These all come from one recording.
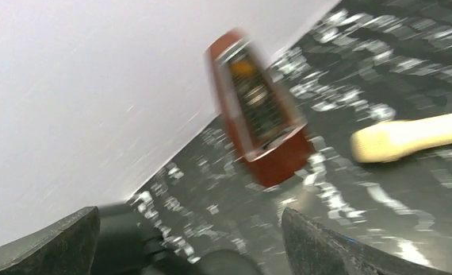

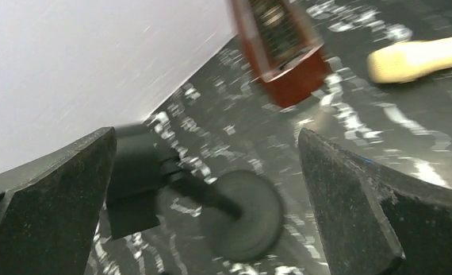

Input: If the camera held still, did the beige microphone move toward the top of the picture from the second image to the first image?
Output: No
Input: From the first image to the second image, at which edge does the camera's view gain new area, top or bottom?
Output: Bottom
